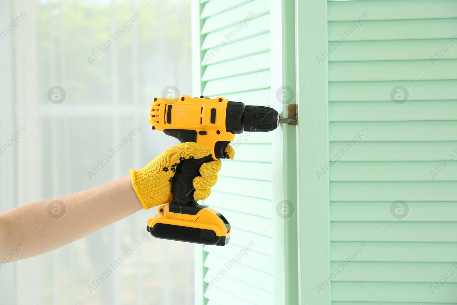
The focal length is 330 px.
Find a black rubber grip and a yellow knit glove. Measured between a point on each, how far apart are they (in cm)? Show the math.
Black rubber grip: at (186, 185), depth ≈ 48.4 cm
Yellow knit glove: at (165, 169), depth ≈ 48.3 cm
Gap in the image plane ≈ 3.9 cm
Depth gap = 48.4 - 48.3 = 0.1 cm
Total distance = sqrt(gap in the image plane^2 + depth gap^2) = sqrt(3.9^2 + 0.1^2) = 3.9 cm
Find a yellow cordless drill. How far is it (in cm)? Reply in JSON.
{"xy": [213, 135], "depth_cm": 48.0}
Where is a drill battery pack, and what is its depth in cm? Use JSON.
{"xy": [190, 224], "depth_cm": 47.2}
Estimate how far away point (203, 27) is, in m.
0.62
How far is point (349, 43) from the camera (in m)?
0.45
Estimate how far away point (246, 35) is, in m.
0.53
